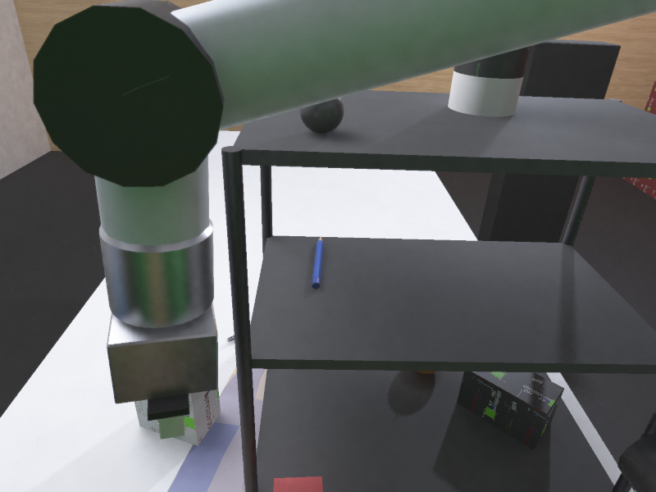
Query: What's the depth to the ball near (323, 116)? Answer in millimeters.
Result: 402mm from the camera.
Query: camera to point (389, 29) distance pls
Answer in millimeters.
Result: Roughly 198mm from the viewpoint.
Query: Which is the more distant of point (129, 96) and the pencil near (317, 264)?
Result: Probably the pencil near (317, 264).
